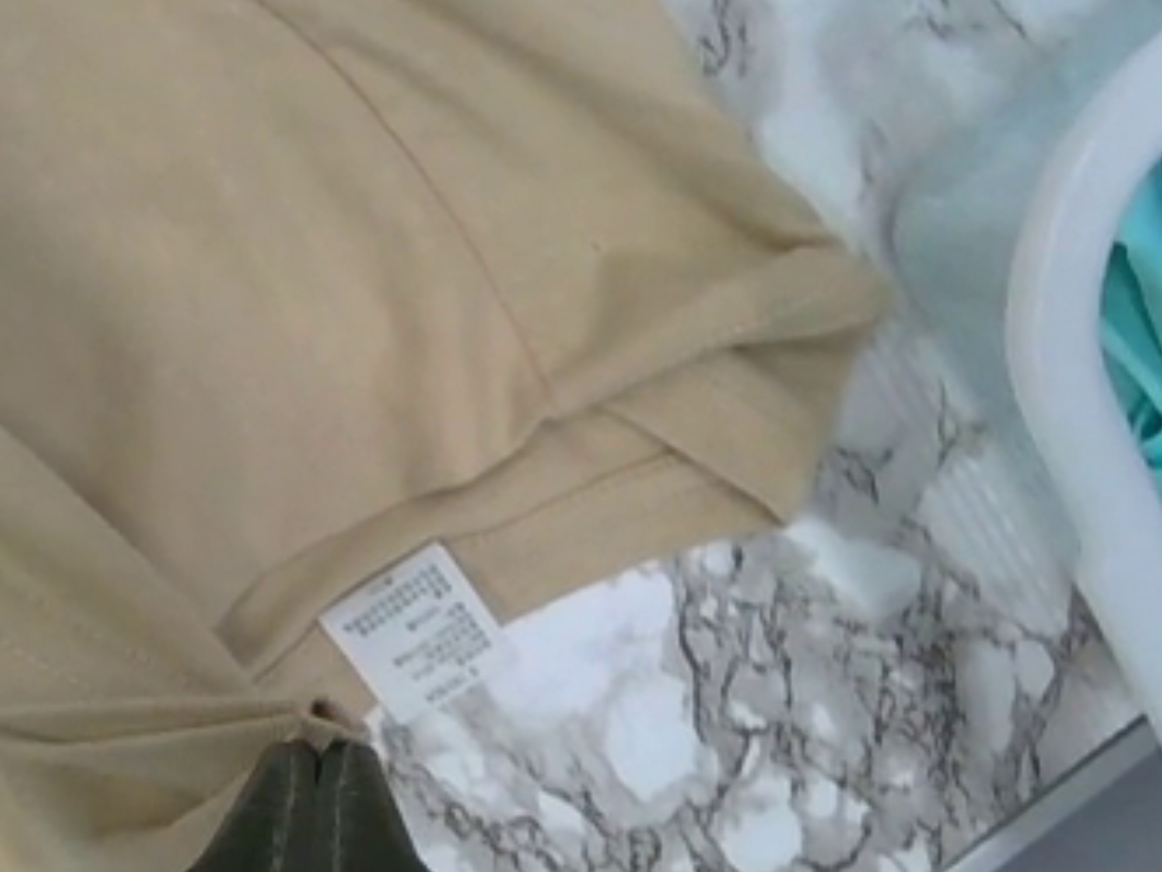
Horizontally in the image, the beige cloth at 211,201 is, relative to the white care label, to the left.
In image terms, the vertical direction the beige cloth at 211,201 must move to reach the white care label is down.
